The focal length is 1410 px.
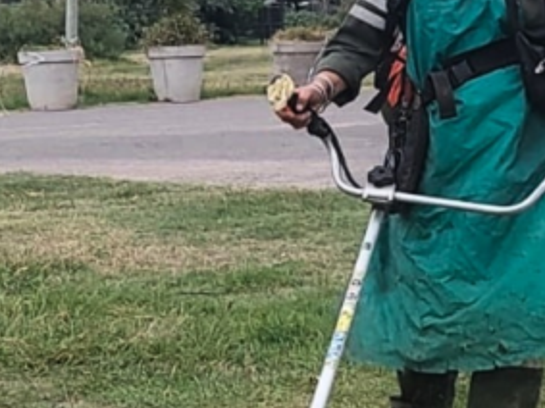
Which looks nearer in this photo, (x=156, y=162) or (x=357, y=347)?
(x=357, y=347)

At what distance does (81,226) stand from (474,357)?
422cm

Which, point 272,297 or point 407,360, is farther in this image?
point 272,297

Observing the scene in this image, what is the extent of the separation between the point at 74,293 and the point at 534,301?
8.16ft

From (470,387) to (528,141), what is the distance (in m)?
0.71

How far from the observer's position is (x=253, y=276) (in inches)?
239

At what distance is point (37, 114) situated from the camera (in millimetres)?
18247

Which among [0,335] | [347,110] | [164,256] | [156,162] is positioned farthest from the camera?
[347,110]

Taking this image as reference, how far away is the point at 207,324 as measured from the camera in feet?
16.8

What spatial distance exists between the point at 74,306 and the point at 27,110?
14.0 meters

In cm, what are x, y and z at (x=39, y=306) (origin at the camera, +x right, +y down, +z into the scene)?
(-88, 39, 531)

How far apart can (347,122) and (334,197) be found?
6303mm

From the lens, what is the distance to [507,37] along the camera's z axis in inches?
140

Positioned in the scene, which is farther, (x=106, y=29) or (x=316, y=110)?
(x=106, y=29)

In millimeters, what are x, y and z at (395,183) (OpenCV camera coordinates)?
(313, -52, 3610)

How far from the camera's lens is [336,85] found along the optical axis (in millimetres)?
3678

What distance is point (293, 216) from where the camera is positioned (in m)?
7.89

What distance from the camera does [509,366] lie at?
3605 mm

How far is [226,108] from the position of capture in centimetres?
1856

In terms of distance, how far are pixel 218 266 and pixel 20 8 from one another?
29.8m

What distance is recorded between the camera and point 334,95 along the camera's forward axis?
3663 mm

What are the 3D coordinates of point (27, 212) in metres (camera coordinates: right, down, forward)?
(-1.42, 0.05, 8.11)

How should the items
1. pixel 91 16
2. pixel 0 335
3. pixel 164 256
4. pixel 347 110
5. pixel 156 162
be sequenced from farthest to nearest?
pixel 91 16 > pixel 347 110 > pixel 156 162 > pixel 164 256 > pixel 0 335
